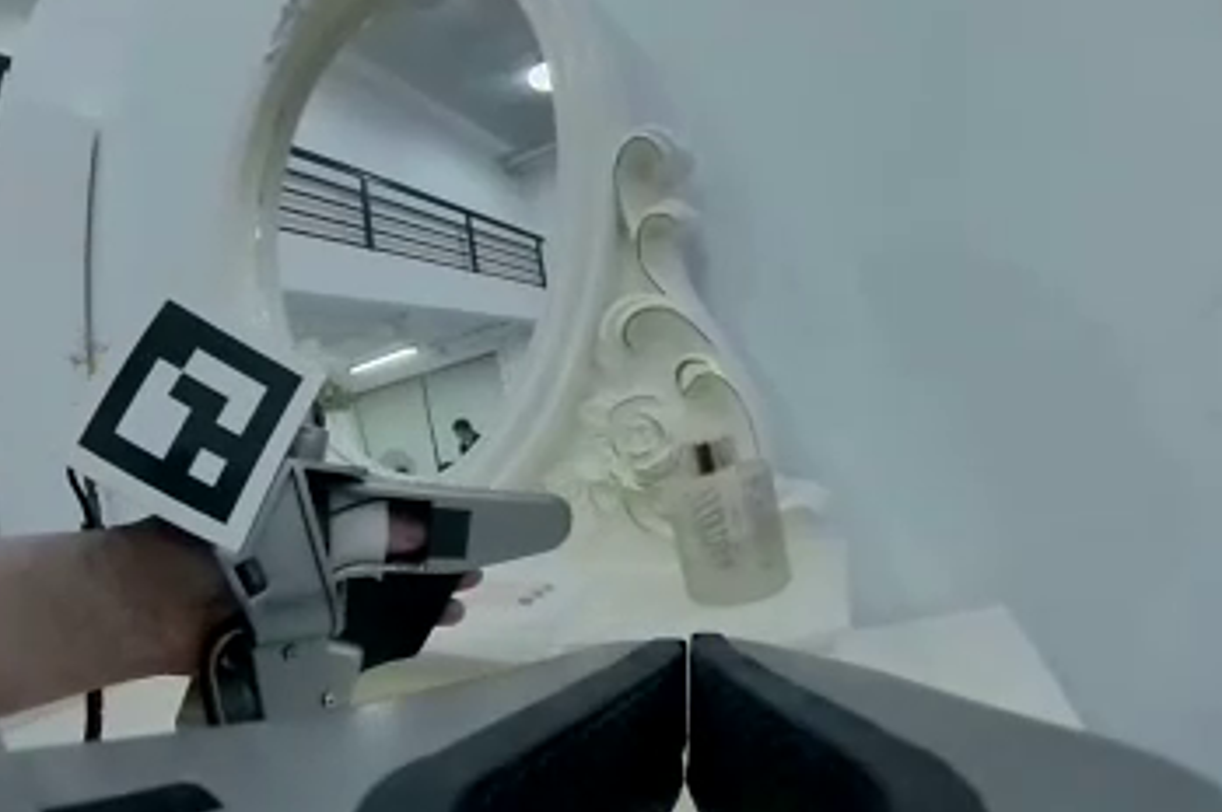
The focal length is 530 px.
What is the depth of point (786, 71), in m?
0.416
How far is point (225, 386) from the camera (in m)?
0.129
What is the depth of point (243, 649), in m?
0.134
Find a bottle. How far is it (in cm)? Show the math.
Pixel: (719, 512)
Endpoints: (673, 536), (778, 510)
Size in the image = sqrt((778 - 673)**2 + (536 - 510)**2) = 108 px
True size ~ 6.4 cm
Depth = focal length * true size / size in the image = 530 * 6.4 / 108 = 31.4 cm
